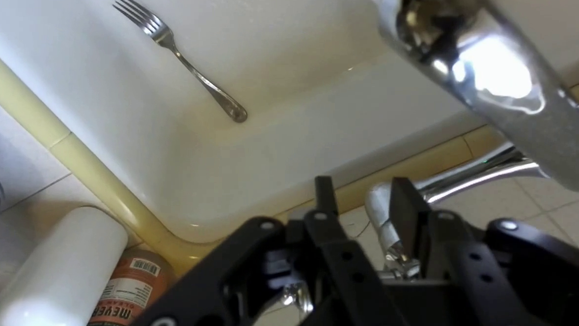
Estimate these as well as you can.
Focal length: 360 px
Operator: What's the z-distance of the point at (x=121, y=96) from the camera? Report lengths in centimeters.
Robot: 43.6 centimeters
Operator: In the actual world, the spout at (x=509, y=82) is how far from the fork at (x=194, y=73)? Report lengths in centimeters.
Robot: 42.9 centimeters
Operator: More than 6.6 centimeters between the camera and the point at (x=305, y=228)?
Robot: yes
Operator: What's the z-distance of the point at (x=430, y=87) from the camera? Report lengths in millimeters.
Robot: 409 millimeters
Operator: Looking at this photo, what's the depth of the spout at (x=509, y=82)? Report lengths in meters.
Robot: 0.115 meters
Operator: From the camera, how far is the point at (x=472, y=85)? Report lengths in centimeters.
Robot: 11.4 centimeters
